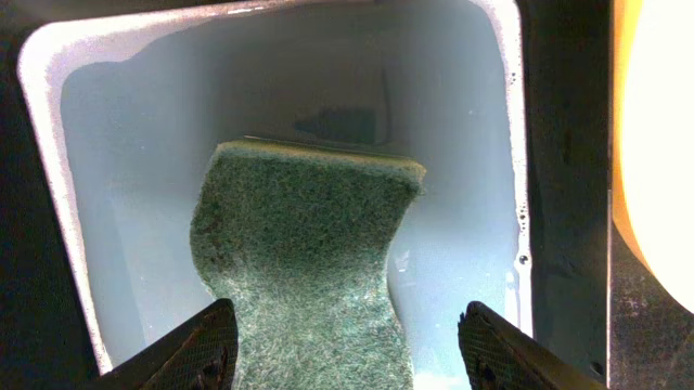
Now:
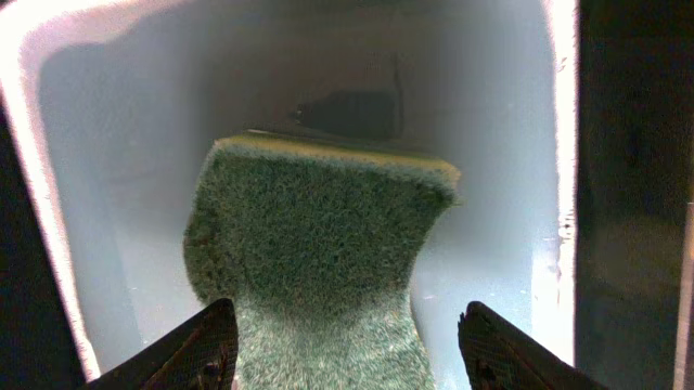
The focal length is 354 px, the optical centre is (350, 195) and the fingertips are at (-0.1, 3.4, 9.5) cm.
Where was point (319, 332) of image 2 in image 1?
[307, 307]
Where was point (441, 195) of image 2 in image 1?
[409, 188]
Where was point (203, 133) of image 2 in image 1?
[206, 137]
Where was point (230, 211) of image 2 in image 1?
[231, 204]
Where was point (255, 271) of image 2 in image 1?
[252, 255]
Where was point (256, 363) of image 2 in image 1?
[252, 339]
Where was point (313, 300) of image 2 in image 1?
[302, 279]
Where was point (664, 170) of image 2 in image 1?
[592, 168]
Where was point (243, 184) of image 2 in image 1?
[242, 180]
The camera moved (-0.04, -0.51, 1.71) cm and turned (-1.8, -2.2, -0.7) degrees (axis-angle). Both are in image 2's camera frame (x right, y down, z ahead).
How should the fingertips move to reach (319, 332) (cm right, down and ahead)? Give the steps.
Match in image 1: (307, 307)
Lens distortion: small
With the camera's turn undone = (307, 307) rotated by (1.8, 2.2, 0.7) degrees = (320, 294)
Parallax in y = 294 − 332 = -38 px
Pixels from centre = 294 − 195 = 99 px
Depth = (focal length × move down − pixels from centre × move ahead) / parallax = (354 × (-0.51) − 99 × 1.71) / (-38) = (-180.54 − 169.29) / (-38) = -349.83 / (-38) = 9.2 cm
Right of the camera = (x − centre x) × depth / focal length = (319 − 350) × 9.2 / 354 = -0.8 cm
Down from the camera = (y − centre y) × depth / focal length = (332 − 195) × 9.2 / 354 = 3.6 cm
Offset = (right, down, depth) − fingertips = (-0.8, 3.6, 9.2) − (-0.1, 3.4, 9.5) = (-0.7, 0.2, -0.3) cm
If I closed now, would that point be between the fingertips? yes
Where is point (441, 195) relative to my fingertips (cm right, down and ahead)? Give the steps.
Match in image 1: (409, 188)
Lens distortion: small
With the camera's turn undone = (409, 188) rotated by (1.8, 2.2, 0.7) degrees = (423, 178)
Parallax in x = 423 − 441 = -18 px
Pixels from centre = 423 − 350 = 73 px
Depth = (focal length × move right − pixels from centre × move ahead) / parallax = (354 × (-0.04) − 73 × 1.71) / (-18) = (-14.16 − 124.83) / (-18) = -138.99 / (-18) = 7.7 cm
Right of the camera = (x − centre x) × depth / focal length = (441 − 350) × 7.7 / 354 = 2.0 cm
Down from the camera = (y − centre y) × depth / focal length = (195 − 195) × 7.7 / 354 = 0.0 cm
Offset = (right, down, depth) − fingertips = (2.0, 0.0, 7.7) − (-0.1, 3.4, 9.5) = (2.1, -3.4, -1.8) cm
If I closed now, would that point be between the fingertips? no
